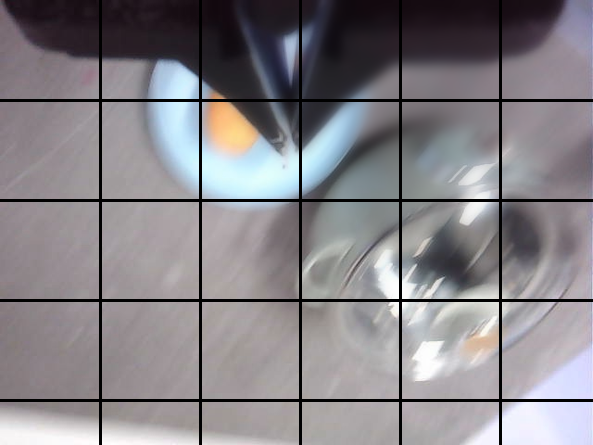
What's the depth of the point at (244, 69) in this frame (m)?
0.081 m.
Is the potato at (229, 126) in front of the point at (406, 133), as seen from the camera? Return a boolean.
True
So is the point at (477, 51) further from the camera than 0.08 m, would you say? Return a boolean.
False
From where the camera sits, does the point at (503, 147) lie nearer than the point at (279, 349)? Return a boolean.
True
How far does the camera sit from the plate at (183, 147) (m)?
0.413 m.
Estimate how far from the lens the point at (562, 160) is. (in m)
0.508 m.
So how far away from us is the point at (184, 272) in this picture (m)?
0.523 m.
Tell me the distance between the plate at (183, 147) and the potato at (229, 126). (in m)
0.075 m.
